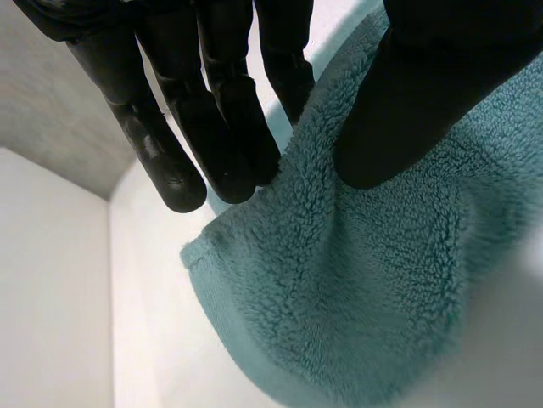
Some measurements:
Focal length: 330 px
Q1. How much more depth does the spot at x=53, y=179 have than the spot at x=55, y=285?
A1. Roughly 20.6 cm.

Q2. Estimate depth: the spot at x=47, y=366.
A2. I'd estimate 31.0 cm.

Q3. Find the distance between the spot at x=75, y=159 and the camera.
A3. Approximately 64.4 cm.

Q4. How far from the spot at x=55, y=285 is the spot at x=53, y=179?
A4. Best guess: 28.7 cm.

